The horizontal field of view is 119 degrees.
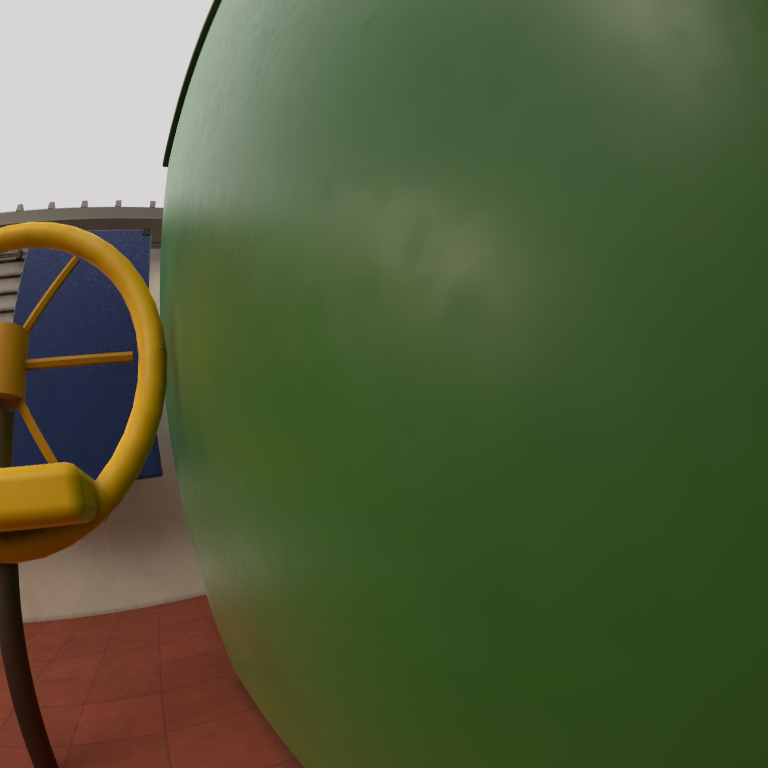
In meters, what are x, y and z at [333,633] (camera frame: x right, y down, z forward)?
(-0.031, 0.153, 0.190)

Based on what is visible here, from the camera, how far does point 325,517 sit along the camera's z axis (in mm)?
178

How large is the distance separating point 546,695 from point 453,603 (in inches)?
1.82

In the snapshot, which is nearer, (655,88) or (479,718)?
(655,88)

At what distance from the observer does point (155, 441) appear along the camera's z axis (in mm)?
1805

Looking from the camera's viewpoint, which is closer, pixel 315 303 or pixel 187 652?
pixel 315 303

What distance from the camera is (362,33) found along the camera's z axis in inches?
4.84

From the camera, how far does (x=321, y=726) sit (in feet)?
0.840

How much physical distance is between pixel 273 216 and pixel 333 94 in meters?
0.086

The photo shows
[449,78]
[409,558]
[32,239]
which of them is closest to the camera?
[449,78]

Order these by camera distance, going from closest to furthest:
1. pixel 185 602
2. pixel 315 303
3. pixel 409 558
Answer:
pixel 409 558, pixel 315 303, pixel 185 602

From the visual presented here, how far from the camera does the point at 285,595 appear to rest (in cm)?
25.4

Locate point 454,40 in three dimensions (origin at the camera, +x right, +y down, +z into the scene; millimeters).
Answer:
(24, -116, 85)

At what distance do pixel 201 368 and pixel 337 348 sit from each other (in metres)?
0.351

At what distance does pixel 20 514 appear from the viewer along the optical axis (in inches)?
13.74

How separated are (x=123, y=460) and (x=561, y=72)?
2.650ft

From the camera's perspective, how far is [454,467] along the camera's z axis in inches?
4.19

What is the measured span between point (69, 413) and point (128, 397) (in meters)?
0.384

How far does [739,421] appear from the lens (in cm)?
4.6

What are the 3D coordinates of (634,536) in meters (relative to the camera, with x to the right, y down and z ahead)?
(0.055, 0.033, 0.063)

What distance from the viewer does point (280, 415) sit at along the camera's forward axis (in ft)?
0.700

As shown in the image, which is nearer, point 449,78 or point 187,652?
point 449,78

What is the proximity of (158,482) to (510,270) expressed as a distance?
2.949 meters
